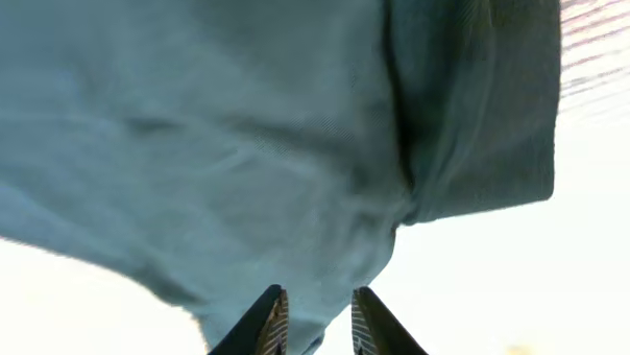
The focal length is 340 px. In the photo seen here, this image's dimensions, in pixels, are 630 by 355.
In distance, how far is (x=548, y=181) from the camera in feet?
0.55

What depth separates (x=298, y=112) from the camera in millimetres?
177

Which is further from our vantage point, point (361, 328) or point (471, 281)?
point (471, 281)

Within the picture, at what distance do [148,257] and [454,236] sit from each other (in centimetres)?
25.1

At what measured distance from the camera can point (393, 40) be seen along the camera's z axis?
0.15 meters

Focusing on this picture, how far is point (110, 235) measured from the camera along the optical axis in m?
0.30

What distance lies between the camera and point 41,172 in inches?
10.92

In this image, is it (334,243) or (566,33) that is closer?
(566,33)

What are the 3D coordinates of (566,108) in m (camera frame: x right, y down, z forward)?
(0.110, -0.030, 0.146)

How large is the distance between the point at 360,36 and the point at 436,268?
0.501ft

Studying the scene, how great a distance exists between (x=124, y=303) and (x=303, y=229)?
0.959 feet

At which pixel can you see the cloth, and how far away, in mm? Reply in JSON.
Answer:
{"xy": [248, 129], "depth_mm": 192}

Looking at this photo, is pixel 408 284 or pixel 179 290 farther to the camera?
pixel 179 290

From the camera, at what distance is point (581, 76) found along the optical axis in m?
0.14

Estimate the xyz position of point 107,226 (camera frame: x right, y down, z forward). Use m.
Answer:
(-0.178, 0.042, 0.290)

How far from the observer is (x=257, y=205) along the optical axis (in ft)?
0.73

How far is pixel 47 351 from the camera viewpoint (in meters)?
0.59

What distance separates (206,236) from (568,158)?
23.2cm
